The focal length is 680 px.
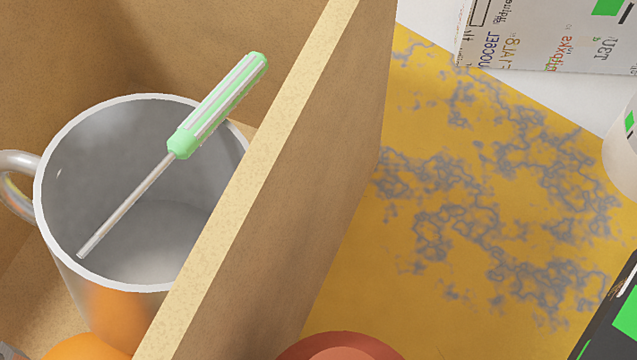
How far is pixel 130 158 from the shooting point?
0.338 metres

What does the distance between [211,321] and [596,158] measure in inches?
13.31

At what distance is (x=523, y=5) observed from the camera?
43.6 cm

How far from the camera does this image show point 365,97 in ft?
1.090

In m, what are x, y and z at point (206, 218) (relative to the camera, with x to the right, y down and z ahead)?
(-0.064, 0.022, 0.386)

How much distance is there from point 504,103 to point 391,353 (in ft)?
0.892

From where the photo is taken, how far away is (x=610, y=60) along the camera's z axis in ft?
1.571

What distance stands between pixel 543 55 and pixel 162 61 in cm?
26.5

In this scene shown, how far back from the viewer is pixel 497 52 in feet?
1.577

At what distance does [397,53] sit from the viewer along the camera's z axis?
1.660 feet

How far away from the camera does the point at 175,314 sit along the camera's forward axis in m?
0.197

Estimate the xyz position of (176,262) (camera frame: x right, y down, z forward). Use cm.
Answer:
(-7.8, 4.5, 37.1)

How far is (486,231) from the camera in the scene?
0.442 meters

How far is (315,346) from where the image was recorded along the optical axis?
25.9 centimetres

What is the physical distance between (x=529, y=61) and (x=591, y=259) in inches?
5.83

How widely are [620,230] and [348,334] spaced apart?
25.2cm

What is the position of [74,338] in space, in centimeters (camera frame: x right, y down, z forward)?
(-12.7, 8.3, 35.4)
